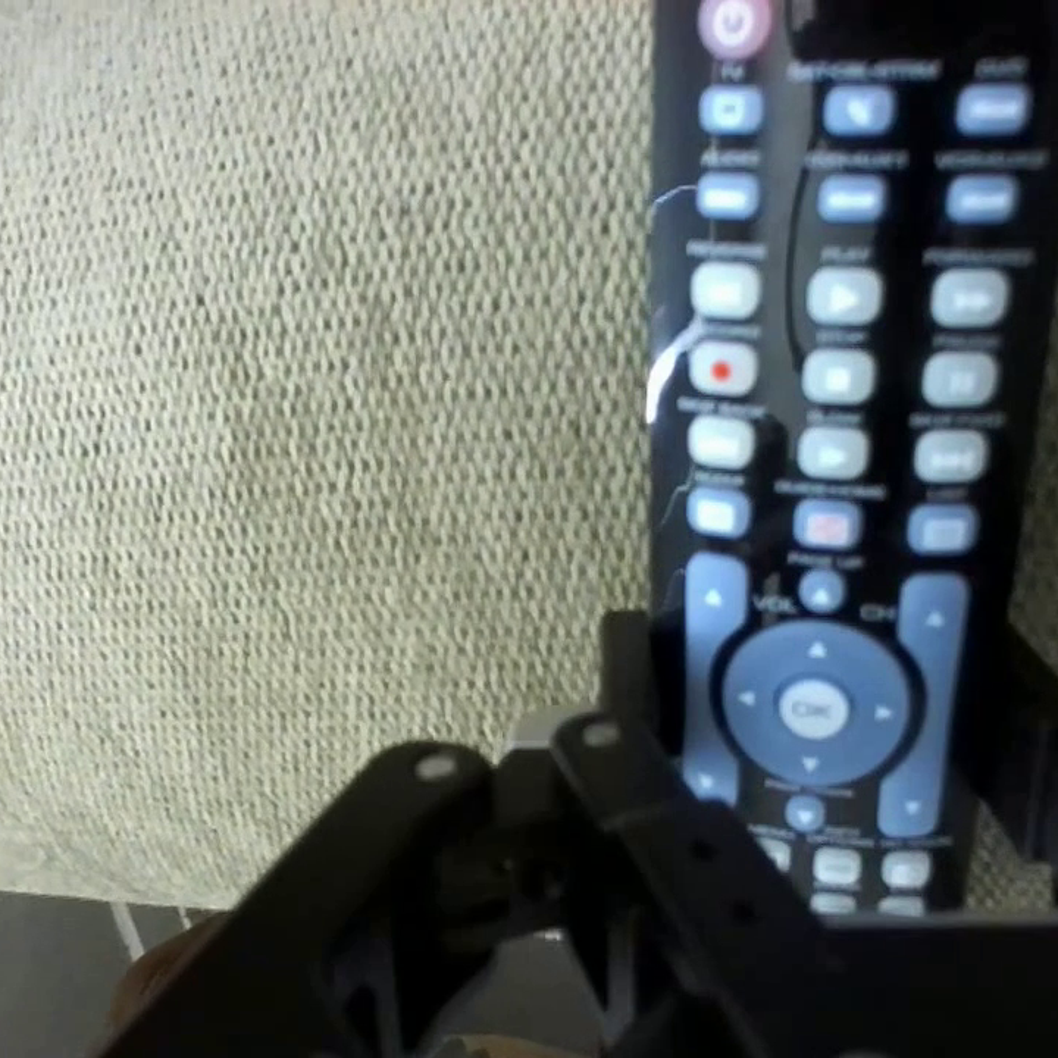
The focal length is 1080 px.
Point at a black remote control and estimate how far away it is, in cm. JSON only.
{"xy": [838, 443], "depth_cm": 13.5}
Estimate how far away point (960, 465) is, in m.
0.133
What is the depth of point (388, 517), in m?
0.198
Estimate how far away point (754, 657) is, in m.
0.147
